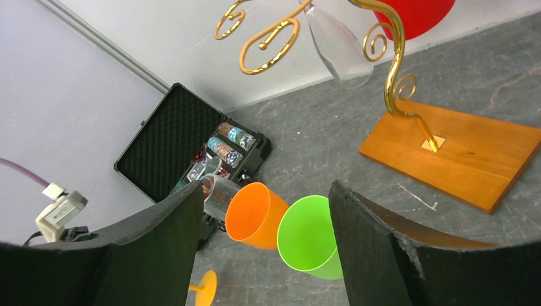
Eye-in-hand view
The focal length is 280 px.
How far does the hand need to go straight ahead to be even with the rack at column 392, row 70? 0.185 m.
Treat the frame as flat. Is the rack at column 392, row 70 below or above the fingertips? Above.
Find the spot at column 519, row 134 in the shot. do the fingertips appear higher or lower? Lower.
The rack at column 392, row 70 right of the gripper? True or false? True.
